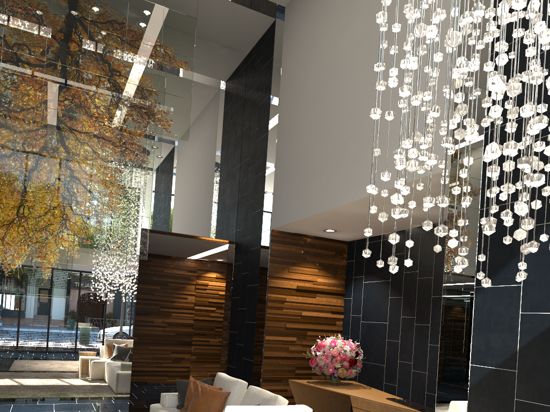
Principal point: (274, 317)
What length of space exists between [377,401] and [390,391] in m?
1.13

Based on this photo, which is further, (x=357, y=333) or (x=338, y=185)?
(x=357, y=333)

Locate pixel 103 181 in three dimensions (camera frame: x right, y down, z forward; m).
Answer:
(-2.19, -1.73, 5.90)

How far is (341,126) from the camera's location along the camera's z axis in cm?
501

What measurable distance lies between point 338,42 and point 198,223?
3.34 m

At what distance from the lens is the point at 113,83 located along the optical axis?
233 inches

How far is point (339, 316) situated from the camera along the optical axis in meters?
6.98

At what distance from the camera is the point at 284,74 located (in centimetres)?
639

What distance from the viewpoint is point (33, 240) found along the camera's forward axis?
5.57m

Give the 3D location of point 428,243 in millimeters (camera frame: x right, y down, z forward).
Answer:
(1834, -875, 5521)

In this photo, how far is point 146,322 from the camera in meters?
9.96

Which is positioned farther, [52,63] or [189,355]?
[189,355]

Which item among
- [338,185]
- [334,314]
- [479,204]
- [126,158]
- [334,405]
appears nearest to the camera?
[479,204]

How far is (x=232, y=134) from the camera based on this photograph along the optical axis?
7.63 m

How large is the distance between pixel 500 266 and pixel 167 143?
18.5ft

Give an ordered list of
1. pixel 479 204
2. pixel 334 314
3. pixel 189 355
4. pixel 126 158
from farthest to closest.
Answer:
pixel 189 355 > pixel 334 314 > pixel 126 158 > pixel 479 204

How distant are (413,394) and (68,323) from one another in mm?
4797

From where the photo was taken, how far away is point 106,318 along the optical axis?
6.82 metres

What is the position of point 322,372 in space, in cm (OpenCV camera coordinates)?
(62, 72, 603)

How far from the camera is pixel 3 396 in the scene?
626 cm

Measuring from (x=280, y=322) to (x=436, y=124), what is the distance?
3.47 m

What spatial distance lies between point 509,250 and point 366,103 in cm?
239
